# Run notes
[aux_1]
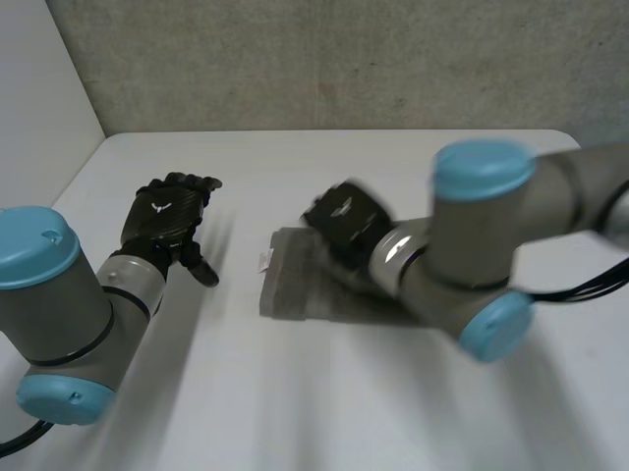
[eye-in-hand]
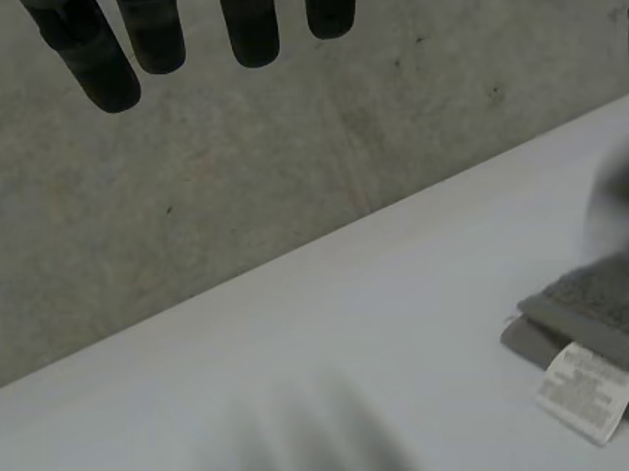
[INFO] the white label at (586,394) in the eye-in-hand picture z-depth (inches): 10.8
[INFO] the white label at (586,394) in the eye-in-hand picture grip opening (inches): 1.6
